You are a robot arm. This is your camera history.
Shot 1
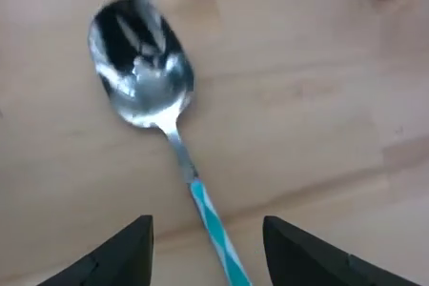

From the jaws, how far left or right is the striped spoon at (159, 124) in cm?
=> 1.9 cm to the left
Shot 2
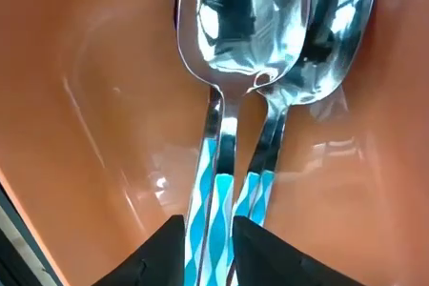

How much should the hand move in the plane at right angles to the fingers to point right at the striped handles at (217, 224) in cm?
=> 0.3 cm to the right, then 0.1 cm up
